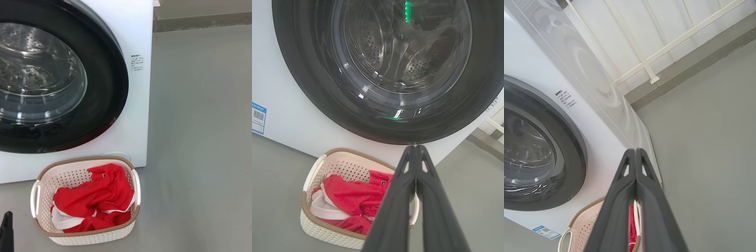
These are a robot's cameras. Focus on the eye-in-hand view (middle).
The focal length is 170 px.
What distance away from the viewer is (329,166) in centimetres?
56.2

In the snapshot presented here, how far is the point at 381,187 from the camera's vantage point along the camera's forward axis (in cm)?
54.1

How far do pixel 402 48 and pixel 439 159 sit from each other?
1.210 feet

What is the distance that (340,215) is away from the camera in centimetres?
47.0

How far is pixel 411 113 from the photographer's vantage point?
0.46 m

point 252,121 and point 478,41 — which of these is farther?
point 252,121

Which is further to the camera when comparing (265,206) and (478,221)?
(478,221)

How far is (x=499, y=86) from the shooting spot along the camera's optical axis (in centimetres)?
34.7

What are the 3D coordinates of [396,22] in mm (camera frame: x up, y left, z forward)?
(243, -43, 408)

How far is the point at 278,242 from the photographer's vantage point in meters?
0.43

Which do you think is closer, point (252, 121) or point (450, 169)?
point (252, 121)

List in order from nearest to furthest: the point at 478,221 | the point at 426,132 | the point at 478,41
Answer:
the point at 478,41
the point at 426,132
the point at 478,221

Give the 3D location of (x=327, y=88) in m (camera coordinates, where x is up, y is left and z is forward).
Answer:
(0.089, 0.117, 0.441)

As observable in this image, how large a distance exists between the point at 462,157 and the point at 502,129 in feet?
2.34

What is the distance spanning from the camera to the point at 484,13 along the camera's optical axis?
0.987 feet

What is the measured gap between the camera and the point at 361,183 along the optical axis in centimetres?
57.7

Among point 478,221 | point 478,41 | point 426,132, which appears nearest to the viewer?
point 478,41

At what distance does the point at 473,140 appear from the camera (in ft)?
4.79

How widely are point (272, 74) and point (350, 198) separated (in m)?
0.37

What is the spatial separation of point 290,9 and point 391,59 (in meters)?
0.23

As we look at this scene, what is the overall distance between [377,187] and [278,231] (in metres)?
0.27

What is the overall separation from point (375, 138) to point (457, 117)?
0.23 m

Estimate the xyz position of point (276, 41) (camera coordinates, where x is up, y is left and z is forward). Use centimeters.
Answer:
(18.7, 22.1, 42.8)
